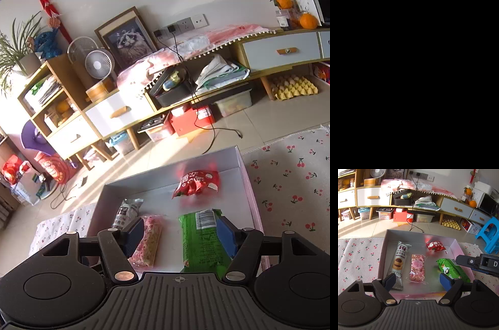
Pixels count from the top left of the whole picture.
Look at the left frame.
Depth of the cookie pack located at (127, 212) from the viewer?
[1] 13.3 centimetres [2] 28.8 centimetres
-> 2
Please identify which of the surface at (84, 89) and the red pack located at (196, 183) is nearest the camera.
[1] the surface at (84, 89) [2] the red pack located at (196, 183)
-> 2
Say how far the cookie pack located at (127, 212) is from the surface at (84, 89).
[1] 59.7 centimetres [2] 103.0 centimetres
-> 2
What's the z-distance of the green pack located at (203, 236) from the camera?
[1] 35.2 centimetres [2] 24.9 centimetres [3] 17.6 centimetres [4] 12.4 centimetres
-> 3
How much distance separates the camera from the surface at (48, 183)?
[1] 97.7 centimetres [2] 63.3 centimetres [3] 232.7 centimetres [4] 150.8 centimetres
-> 4
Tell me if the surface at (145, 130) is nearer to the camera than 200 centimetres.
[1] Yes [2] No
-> 1
